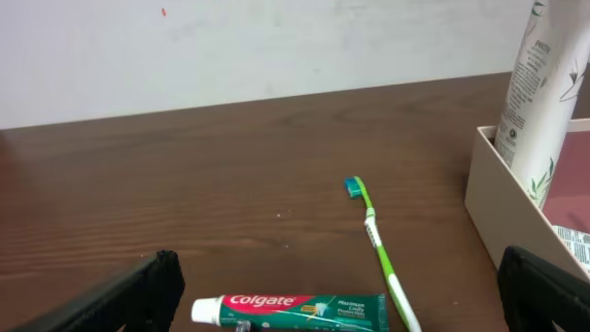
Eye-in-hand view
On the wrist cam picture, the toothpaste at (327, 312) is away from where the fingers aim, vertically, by 143mm down.
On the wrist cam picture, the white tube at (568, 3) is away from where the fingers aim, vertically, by 62mm up.
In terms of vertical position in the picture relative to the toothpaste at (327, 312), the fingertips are further up.
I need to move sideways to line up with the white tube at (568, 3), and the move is 148mm right.
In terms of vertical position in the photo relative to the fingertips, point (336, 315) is further down.
